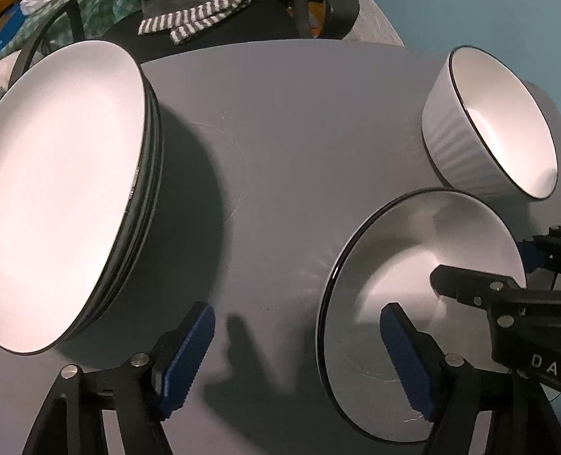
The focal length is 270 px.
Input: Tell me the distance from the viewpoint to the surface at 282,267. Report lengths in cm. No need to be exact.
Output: 14 centimetres
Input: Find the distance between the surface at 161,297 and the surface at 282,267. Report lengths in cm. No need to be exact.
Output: 7 centimetres
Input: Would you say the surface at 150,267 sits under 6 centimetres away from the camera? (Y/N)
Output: N
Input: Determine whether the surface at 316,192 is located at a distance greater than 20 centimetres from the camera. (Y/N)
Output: N
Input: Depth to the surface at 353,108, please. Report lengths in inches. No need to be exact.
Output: 6 inches
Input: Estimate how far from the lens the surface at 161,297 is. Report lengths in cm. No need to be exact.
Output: 13 centimetres
